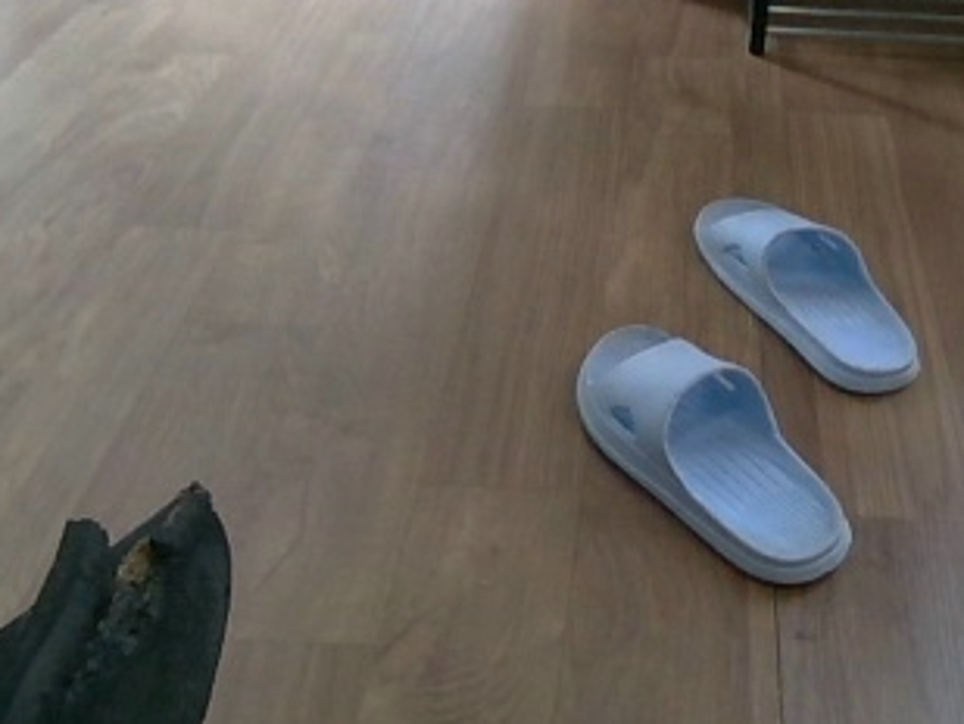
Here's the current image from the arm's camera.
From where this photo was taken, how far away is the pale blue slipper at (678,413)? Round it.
About 77 cm from the camera.
